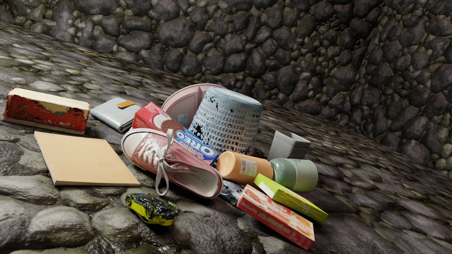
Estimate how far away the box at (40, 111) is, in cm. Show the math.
Endpoints: (5, 103), (87, 120)
Physical span ≈ 19.2 cm
Apparent span = √((87 - 5)² + (120 - 103)²) = 84 px
Focal length ≈ 320 px
Depth = focal length · physical span / apparent span = 320 · 19.2 / 84 = 73.1 cm
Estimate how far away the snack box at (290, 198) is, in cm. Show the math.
Endpoints: (254, 179), (326, 218)
Physical span ≈ 17.8 cm
Apparent span = √((326 - 254)² + (218 - 179)²) = 82 px
Depth = focal length · physical span / apparent span = 320 · 17.8 / 82 = 69.5 cm
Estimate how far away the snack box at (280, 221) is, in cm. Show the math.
Endpoints: (241, 193), (314, 239)
Physical span ≈ 16.6 cm
Apparent span = √((314 - 241)² + (239 - 193)²) = 86 px
Depth = focal length · physical span / apparent span = 320 · 16.6 / 86 = 61.8 cm
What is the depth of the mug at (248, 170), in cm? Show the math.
Endpoints: (216, 163), (273, 176)
Physical span ≈ 13.3 cm
Apparent span = √((273 - 216)² + (176 - 163)²) = 58 px
Depth = focal length · physical span / apparent span = 320 · 13.3 / 58 = 73.4 cm
